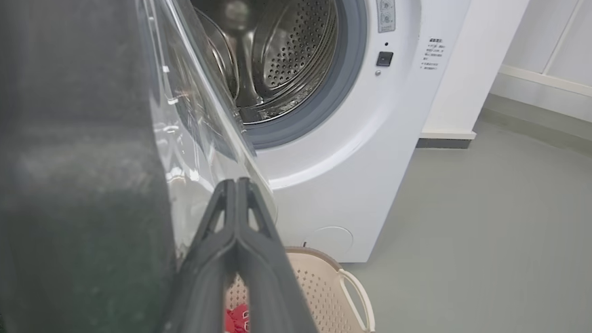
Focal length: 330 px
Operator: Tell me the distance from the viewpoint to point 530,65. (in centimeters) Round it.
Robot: around 172 cm
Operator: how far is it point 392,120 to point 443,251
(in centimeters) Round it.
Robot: around 49 cm
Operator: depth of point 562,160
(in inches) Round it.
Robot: around 58 in
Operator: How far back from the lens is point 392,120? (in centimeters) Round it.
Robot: around 59 cm
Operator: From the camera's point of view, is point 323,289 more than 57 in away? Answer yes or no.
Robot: no
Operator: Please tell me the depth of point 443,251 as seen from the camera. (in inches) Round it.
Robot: around 36 in
